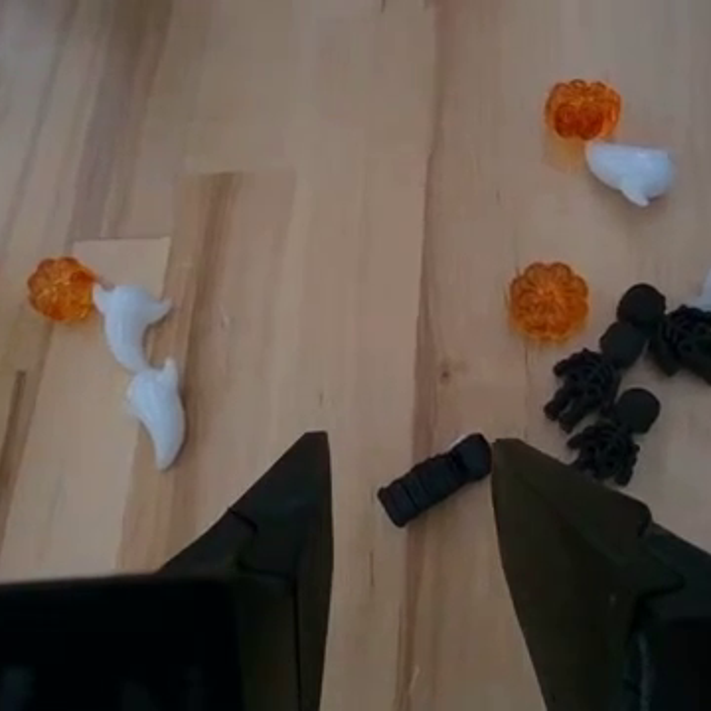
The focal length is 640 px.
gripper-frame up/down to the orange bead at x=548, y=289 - up 1 cm
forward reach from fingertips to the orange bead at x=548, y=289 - 9 cm
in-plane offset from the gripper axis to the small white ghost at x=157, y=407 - left 8 cm, down 3 cm
